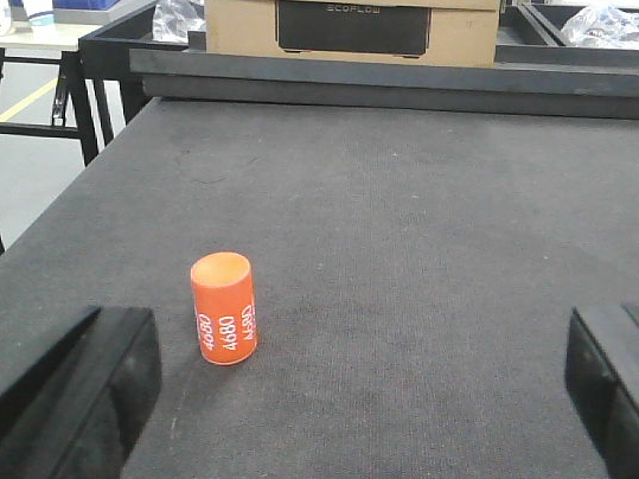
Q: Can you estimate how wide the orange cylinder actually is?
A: 0.043 meters
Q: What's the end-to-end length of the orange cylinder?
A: 0.086 meters
